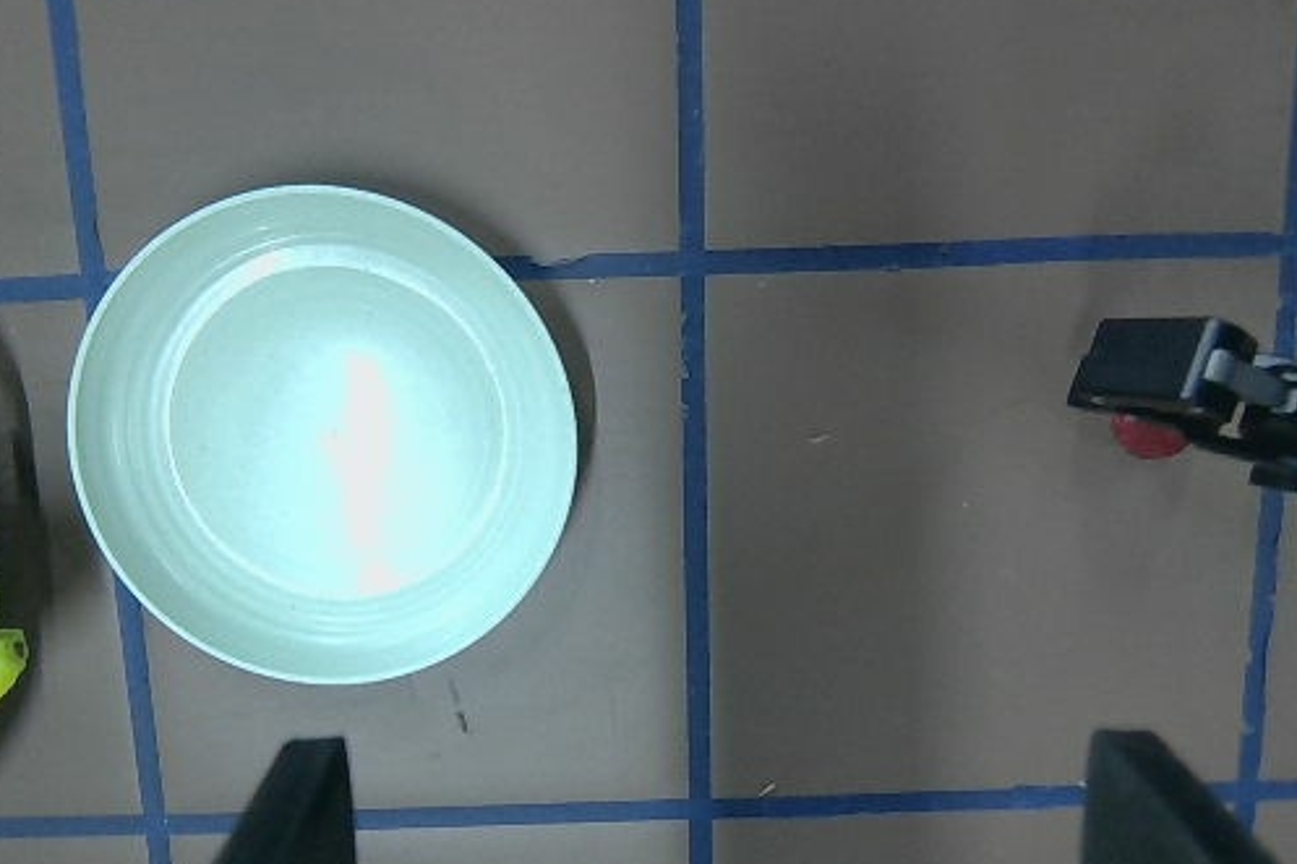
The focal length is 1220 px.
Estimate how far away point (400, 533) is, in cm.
49.9
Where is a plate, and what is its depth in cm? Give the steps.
Position in the image: (327, 437)
Opposite edges: (69, 434), (575, 434)
Span in the image = 575 − 69 = 506 px
Real span ≈ 19.5 cm
Distance from the camera = focal length × real span / span in the image = 1220 × 19.5 / 506 = 47.0 cm
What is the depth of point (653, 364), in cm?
49.2
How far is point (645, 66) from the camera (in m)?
0.47
